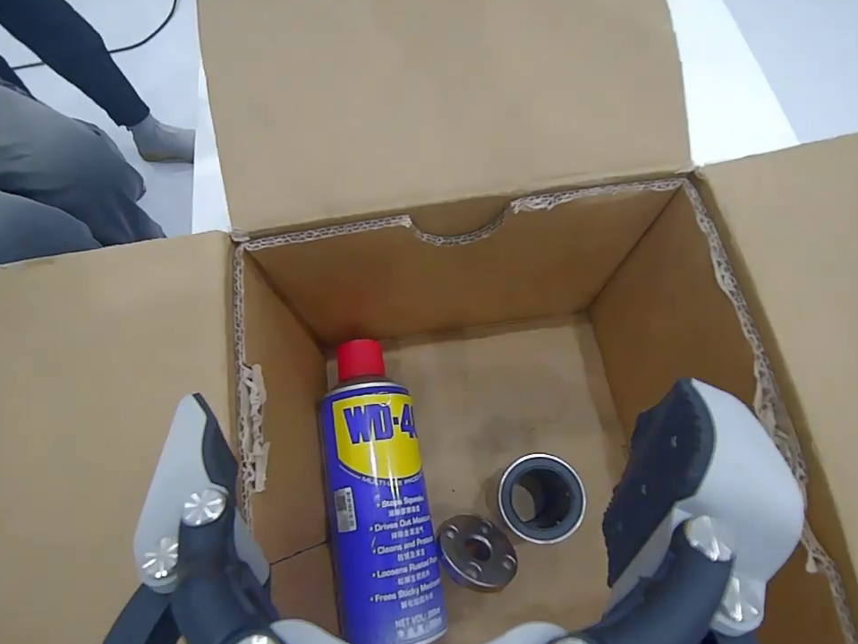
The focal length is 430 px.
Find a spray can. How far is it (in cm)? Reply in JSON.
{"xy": [379, 502], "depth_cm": 25.4}
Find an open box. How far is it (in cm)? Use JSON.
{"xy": [448, 81], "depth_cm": 19.9}
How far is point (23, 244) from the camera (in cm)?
57.9
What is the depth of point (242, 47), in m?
0.20
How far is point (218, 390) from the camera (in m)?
0.18
